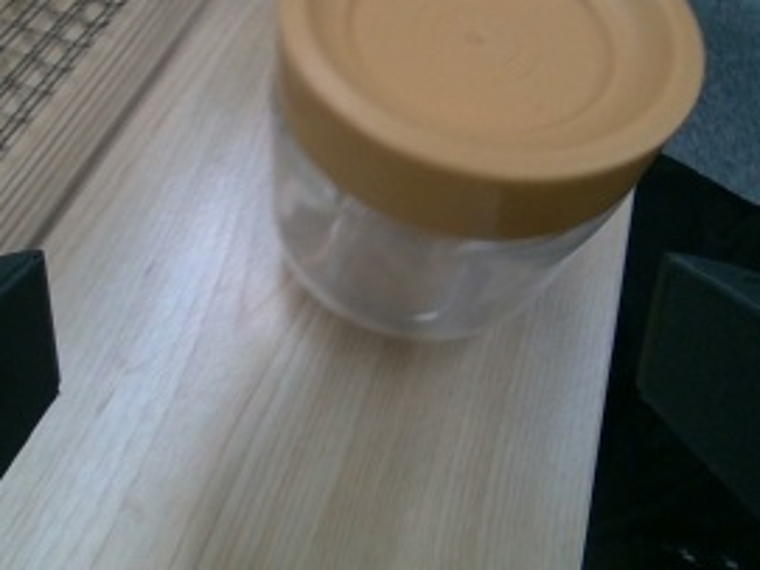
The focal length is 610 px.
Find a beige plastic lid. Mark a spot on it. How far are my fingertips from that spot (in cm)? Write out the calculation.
Where the fingertips would meet: pixel (346, 273), depth ≈ 11.4 cm
Beige plastic lid: pixel (489, 43), depth ≈ 11.8 cm
Ahead = object depth - fingertip depth = 11.8 - 11.4 = 0.4 cm
Right of the fingertips ≈ 2.8 cm
Down from the fingertips ≈ -4.4 cm
Straight-line distance = sqrt(ahead^2 + right^2 + down^2) = sqrt(0.4^2 + 2.8^2 + (-4.4)^2) = 5.2 cm
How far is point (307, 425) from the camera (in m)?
0.16
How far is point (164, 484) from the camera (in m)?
0.15
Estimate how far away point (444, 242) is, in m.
0.11
